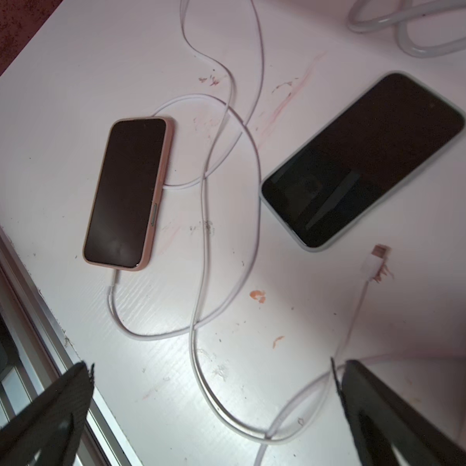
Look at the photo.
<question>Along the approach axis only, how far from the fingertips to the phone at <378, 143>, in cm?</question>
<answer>15.1 centimetres</answer>
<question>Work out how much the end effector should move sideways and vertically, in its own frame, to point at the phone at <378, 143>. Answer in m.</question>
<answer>0.130 metres to the right, 0.051 metres up</answer>
